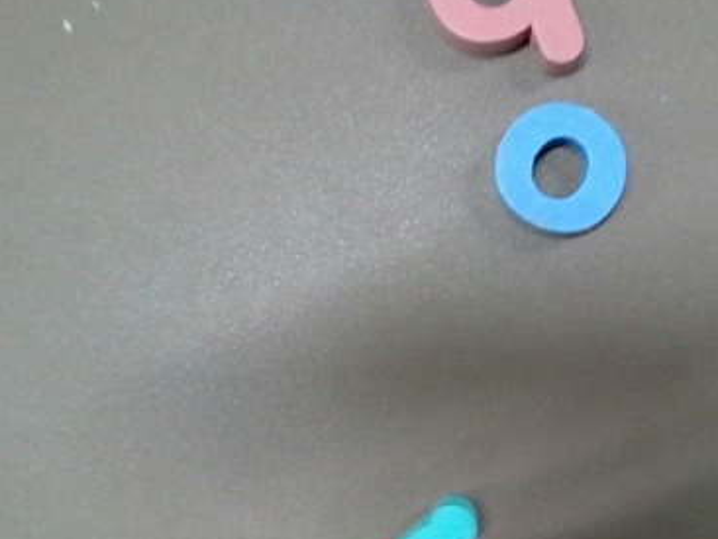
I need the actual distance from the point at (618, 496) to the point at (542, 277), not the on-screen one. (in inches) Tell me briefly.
Close to 1.9 inches.
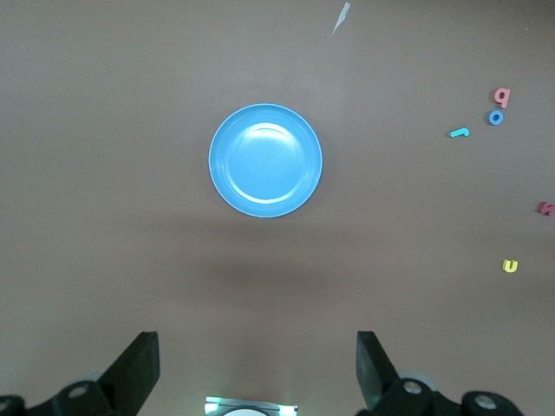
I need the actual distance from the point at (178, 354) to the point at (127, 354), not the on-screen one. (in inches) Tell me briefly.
Close to 24.4 inches.
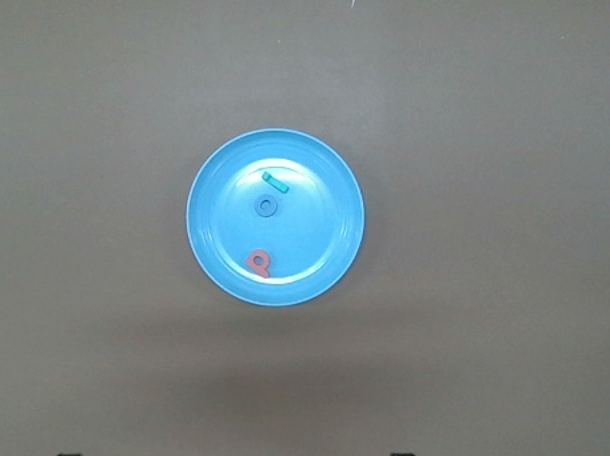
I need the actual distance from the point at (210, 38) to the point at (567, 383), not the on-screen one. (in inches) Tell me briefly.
Close to 23.0 inches.
